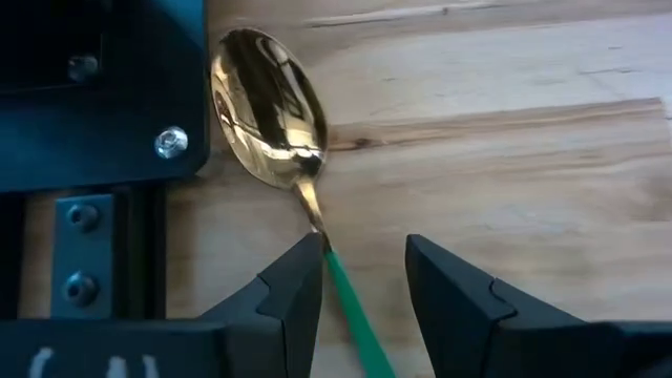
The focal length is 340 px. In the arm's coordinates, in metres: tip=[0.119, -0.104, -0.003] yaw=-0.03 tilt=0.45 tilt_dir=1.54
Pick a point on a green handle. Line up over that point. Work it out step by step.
Green handle: pixel (352, 310)
Where the gripper would land: (367, 248)
Gap right in the image ≈ -0.005 m
Gap up in the image ≈ -0.020 m
Image right, in the arm's axes = (cos(yaw), sin(yaw)) = (cos(-0.03), sin(-0.03)) = (1.000, -0.030)
Image up, in the arm's axes = (-sin(yaw), cos(yaw)) = (0.030, 1.000)
Move = gap right × image right + gap up × image up = -0.005 × (1.000, -0.030) + (-0.020) × (0.030, 1.000) = (-0.006, -0.020) m
Target = tip + move = (0.119, -0.104) + (-0.006, -0.020) = (0.113, -0.124) m
Length of the move = √((-0.006)² + (-0.020)²) = 0.021 m
Lined up to begin with (within 0.02 m)? 0.021 ≥ 0.02, so no
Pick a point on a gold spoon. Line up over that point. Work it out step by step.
Gold spoon: pixel (268, 116)
Where the gripper would land: (367, 248)
Gap right in the image ≈ -0.034 m
Gap up in the image ≈ 0.046 m
Image right, in the arm's axes = (cos(yaw), sin(yaw)) = (cos(-0.03), sin(-0.03)) = (1.000, -0.030)
Image up, in the arm's axes = (-sin(yaw), cos(yaw)) = (0.030, 1.000)
Move = gap right × image right + gap up × image up = -0.034 × (1.000, -0.030) + 0.046 × (0.030, 1.000) = (-0.033, 0.047) m
Target = tip + move = (0.119, -0.104) + (-0.033, 0.047) = (0.086, -0.057) m
Length of the move = √((-0.033)² + 0.047²) = 0.057 m
Lined up to begin with (within 0.02 m)? 0.057 ≥ 0.02, so no
